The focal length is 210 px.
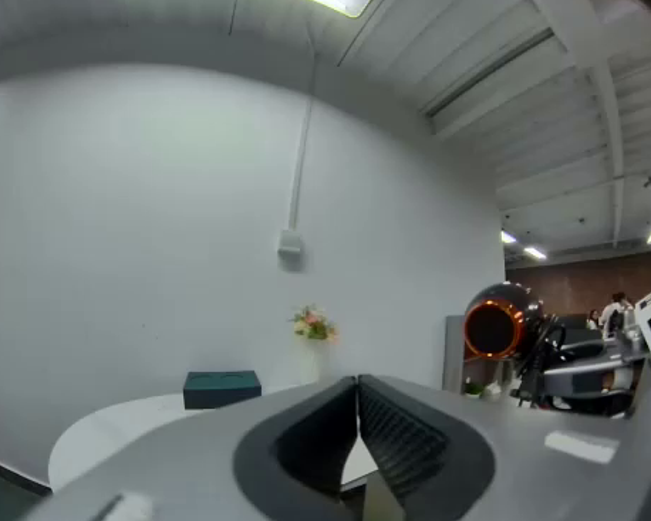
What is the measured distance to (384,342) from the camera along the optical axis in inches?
36.87

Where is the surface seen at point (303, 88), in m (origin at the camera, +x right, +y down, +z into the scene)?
(-0.137, -0.943, 1.016)

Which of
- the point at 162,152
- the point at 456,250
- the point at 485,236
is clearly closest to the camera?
the point at 162,152

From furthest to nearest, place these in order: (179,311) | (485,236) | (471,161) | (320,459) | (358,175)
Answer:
(471,161) > (485,236) > (358,175) > (179,311) > (320,459)

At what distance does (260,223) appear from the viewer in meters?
0.831

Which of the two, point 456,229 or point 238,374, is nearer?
point 238,374

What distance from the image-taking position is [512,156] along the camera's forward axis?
5.052 feet

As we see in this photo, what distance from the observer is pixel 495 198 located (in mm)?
1608

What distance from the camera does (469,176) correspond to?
147.3cm

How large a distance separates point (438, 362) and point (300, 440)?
1282mm

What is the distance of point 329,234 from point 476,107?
1343 millimetres

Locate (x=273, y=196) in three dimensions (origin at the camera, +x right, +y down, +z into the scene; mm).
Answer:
(-215, -264, 867)

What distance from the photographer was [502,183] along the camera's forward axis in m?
1.904

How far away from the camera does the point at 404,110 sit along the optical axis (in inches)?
51.38

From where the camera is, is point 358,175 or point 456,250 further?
point 456,250

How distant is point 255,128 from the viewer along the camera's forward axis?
884 mm

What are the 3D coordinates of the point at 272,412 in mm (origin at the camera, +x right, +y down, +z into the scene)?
(-21, 57, 70)

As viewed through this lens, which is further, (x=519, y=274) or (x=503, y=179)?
(x=519, y=274)

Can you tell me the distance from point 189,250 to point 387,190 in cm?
95.9

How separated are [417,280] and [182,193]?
3.752ft

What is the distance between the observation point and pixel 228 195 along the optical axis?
801 millimetres

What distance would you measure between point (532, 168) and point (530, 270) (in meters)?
3.210

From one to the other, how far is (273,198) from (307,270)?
329mm
